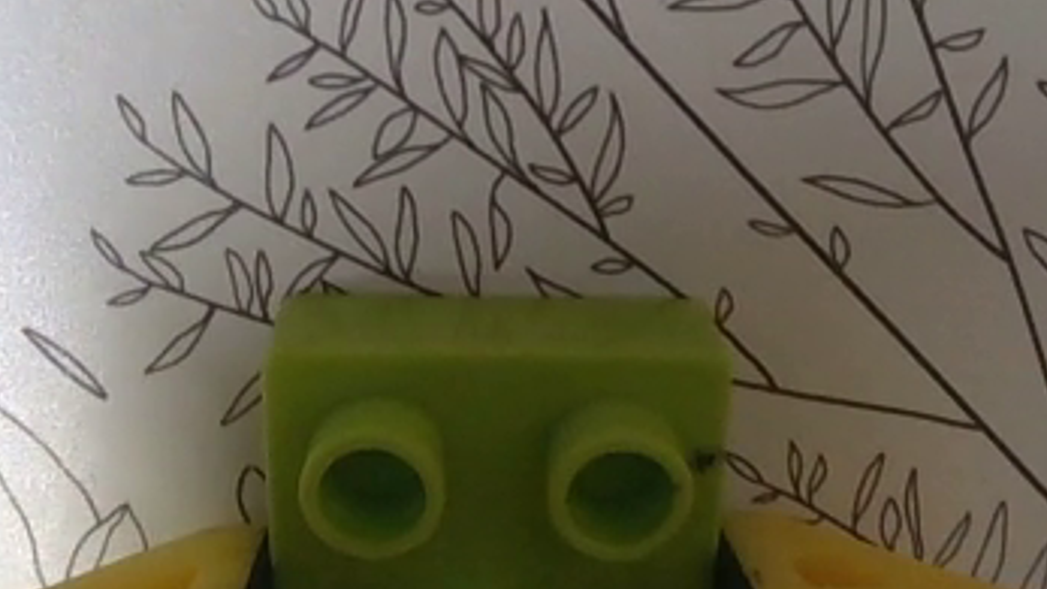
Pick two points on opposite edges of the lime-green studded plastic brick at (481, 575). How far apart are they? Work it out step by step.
Physical size ≈ 3.0 cm
Edges: (276, 575), (707, 575)
Apparent size = 707 - 276 = 431 px
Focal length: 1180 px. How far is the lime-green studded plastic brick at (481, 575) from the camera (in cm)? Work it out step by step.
Depth = focal length · physical size / apparent size = 1180 · 3.0 / 431 = 8.2 cm
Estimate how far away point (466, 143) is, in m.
0.084
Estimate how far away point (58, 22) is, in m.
0.082
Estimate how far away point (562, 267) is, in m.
0.087
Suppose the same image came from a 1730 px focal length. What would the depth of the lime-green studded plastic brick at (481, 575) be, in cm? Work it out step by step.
Depth = focal length · physical size / apparent size = 1730 · 3.0 / 431 = 12.0 cm
